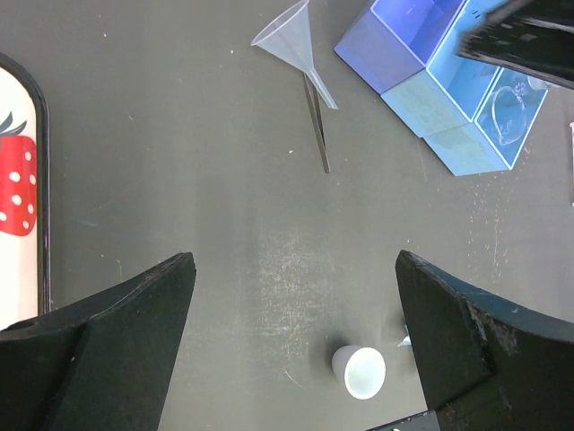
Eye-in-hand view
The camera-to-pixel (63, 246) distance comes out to 260 mm.
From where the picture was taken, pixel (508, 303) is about 89 mm away.
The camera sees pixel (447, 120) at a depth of 359 mm.
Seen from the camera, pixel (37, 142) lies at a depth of 251 mm.
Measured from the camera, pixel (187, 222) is 298 mm away.
